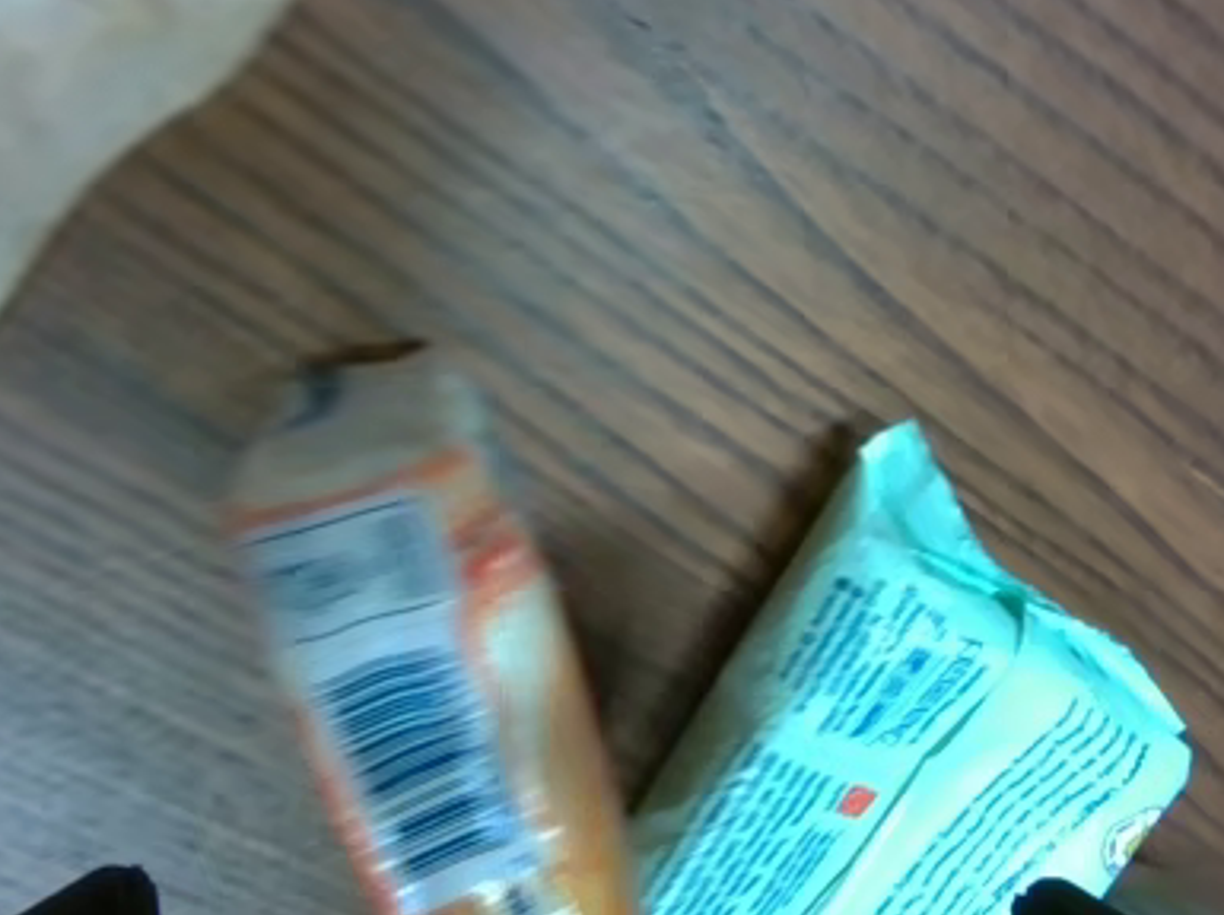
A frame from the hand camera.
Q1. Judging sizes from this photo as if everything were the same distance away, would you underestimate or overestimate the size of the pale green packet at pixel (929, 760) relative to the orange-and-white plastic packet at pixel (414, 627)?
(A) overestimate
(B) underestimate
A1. B

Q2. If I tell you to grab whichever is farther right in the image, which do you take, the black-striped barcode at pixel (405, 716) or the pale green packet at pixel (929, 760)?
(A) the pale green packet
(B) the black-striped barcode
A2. A

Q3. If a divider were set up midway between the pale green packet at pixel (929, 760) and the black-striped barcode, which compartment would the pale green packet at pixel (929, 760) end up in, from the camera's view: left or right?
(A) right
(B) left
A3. A

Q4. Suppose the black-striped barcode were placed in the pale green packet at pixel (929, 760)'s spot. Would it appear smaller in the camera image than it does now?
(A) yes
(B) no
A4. A

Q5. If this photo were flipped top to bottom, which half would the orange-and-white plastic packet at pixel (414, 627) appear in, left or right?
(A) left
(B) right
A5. A

